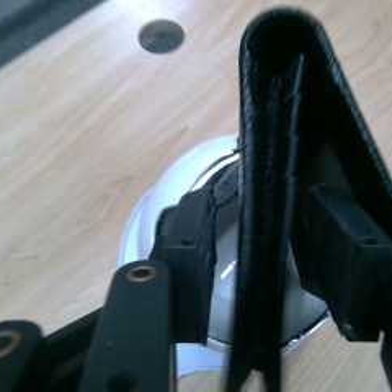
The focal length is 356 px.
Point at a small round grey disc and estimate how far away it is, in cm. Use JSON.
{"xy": [160, 33], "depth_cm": 38.1}
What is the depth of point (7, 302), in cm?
27.2
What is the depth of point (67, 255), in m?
0.288
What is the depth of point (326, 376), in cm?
26.0
